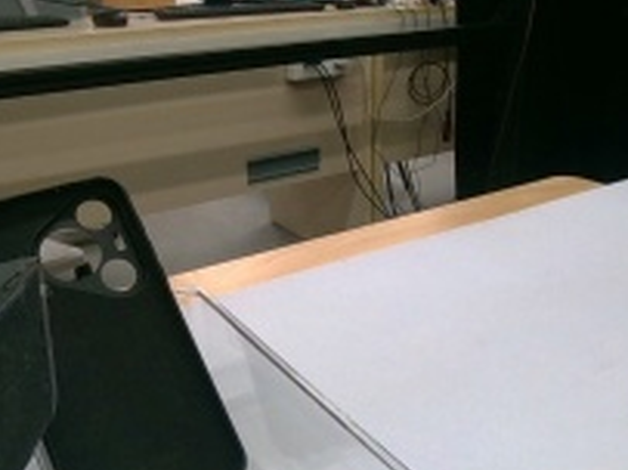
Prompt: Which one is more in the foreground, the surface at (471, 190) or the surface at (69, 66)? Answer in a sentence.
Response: Between the surface at (471, 190) and the surface at (69, 66), the one more in the foreground is the surface at (69, 66).

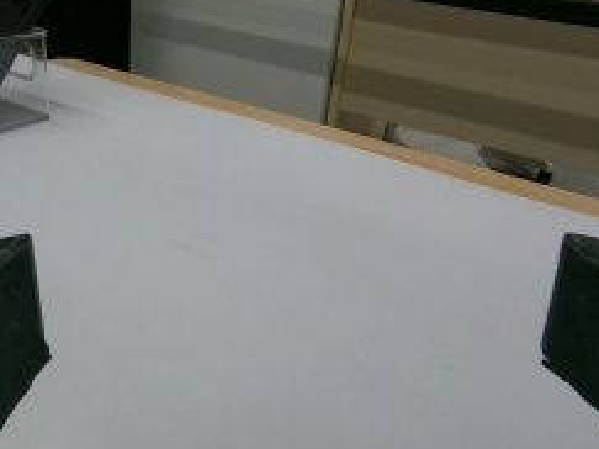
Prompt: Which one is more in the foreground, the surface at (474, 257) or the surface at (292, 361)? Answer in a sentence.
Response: Between the surface at (474, 257) and the surface at (292, 361), the one more in the foreground is the surface at (292, 361).

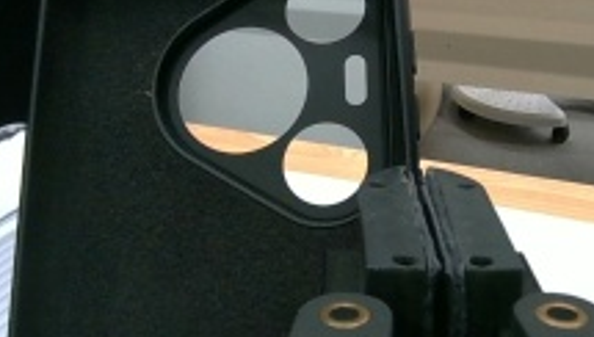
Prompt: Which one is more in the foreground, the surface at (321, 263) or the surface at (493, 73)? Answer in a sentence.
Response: Between the surface at (321, 263) and the surface at (493, 73), the one more in the foreground is the surface at (321, 263).

